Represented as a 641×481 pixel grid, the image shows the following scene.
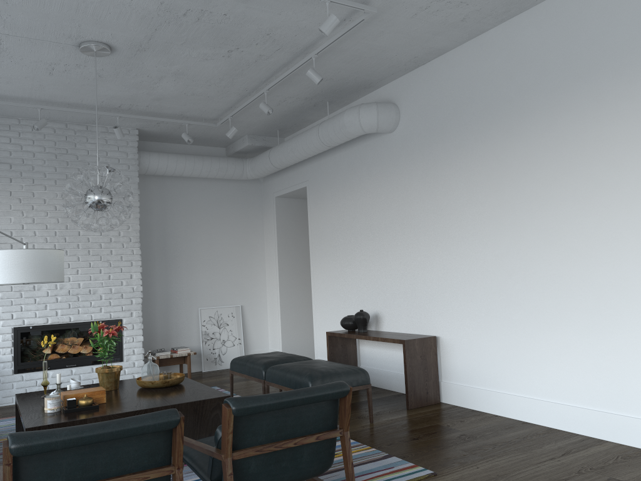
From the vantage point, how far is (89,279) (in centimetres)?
659

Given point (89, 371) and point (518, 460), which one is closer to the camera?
point (518, 460)

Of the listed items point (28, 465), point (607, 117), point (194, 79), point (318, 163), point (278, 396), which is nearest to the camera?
point (28, 465)

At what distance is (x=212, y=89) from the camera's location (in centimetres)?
578

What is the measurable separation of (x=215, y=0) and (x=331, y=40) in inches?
40.6

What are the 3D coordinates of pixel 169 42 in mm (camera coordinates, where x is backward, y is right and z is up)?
(-4621, -1253, 1644)

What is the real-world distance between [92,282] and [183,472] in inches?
146

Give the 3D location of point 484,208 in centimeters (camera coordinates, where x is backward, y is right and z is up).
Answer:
(-474, 140, 28)

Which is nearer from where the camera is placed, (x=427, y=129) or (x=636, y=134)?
(x=636, y=134)

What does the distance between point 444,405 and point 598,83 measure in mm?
2969

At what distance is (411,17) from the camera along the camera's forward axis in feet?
14.4

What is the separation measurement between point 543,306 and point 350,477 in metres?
2.29

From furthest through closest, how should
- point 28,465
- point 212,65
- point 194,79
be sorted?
point 194,79 → point 212,65 → point 28,465

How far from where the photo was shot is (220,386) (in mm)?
6542

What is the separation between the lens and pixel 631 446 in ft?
12.0

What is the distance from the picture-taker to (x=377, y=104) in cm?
565

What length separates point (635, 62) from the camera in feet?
11.9

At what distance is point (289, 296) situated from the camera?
8.16 meters

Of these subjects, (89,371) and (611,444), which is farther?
(89,371)

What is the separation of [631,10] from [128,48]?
382 centimetres

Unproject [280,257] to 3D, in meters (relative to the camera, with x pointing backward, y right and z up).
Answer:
(-8.14, -0.59, -0.24)

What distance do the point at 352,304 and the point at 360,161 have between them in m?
1.65

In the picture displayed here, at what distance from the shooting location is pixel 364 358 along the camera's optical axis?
6271 millimetres
